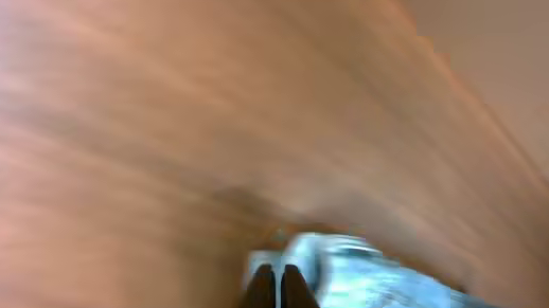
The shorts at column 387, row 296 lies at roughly 0.316 m from the camera.
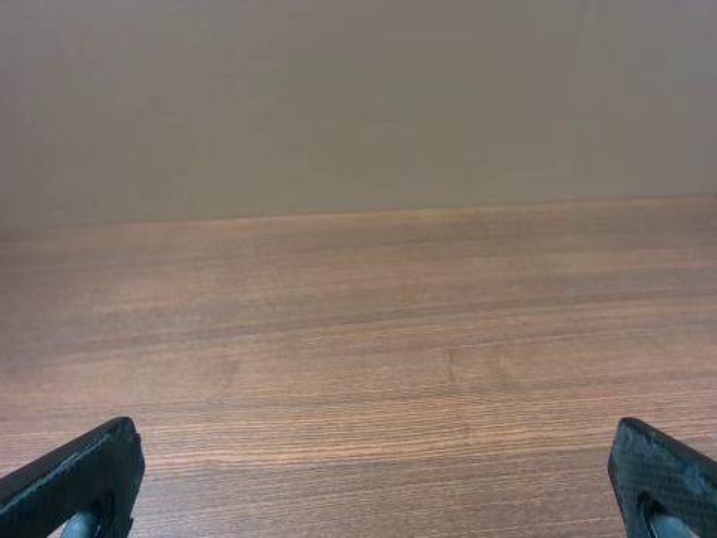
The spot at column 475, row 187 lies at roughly 0.604 m from the camera.
